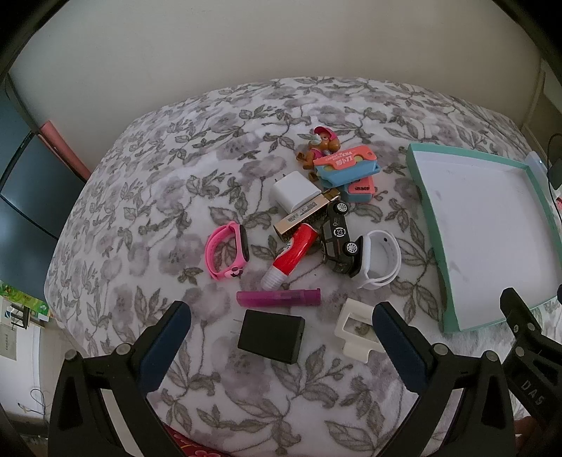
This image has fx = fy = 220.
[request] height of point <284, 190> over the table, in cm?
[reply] About 2.4 centimeters
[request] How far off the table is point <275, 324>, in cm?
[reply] About 2.7 centimeters
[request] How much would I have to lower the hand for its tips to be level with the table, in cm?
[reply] About 7.8 centimeters
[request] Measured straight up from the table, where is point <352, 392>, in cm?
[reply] About 0.0 centimeters
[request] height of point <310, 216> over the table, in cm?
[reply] About 1.5 centimeters
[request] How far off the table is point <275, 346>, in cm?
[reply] About 2.7 centimeters
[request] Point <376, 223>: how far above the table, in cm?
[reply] About 0.0 centimeters
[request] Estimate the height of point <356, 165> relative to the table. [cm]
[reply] About 3.8 centimeters
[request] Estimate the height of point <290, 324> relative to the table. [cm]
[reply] About 2.8 centimeters
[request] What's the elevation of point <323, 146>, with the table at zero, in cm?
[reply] About 2.4 centimeters
